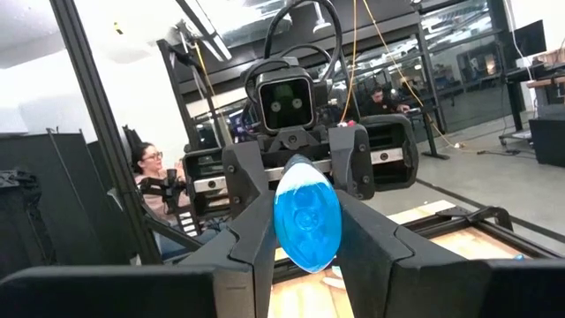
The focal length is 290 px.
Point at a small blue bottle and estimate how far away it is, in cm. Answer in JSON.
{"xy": [306, 208], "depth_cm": 8.5}
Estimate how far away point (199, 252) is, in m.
0.063
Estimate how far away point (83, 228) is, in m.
2.768
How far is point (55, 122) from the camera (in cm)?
317.3
